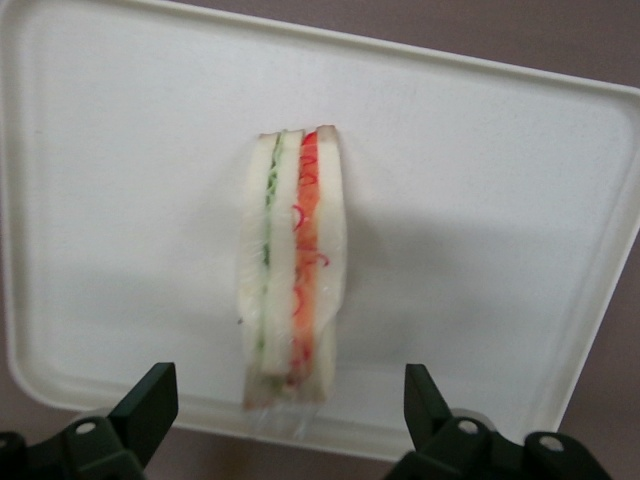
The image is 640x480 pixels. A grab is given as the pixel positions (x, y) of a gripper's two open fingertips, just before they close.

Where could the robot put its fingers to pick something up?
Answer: [[223, 261], [365, 266]]

